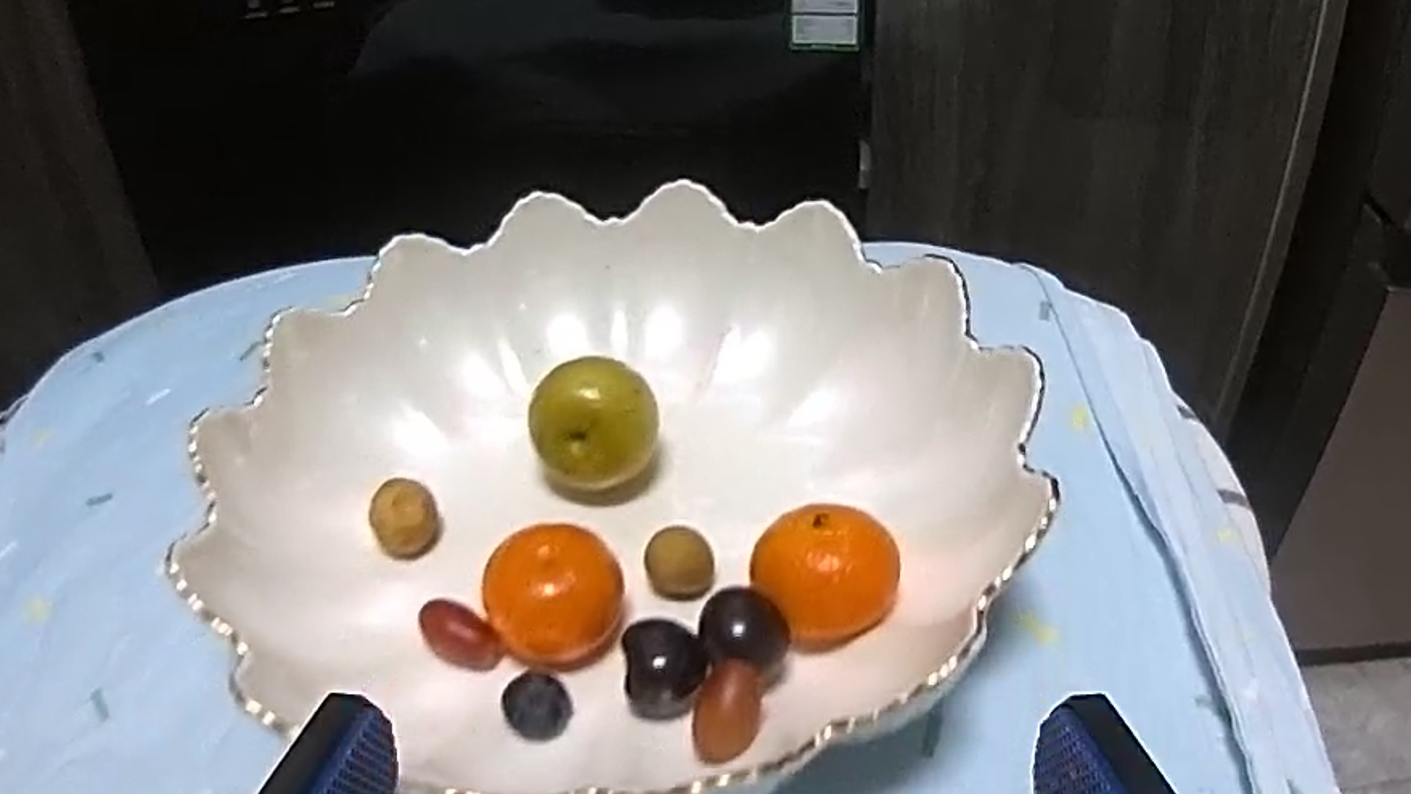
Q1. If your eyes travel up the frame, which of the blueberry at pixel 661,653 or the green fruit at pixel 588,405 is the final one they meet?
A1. the green fruit

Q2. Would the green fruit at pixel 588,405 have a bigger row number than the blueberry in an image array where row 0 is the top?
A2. no

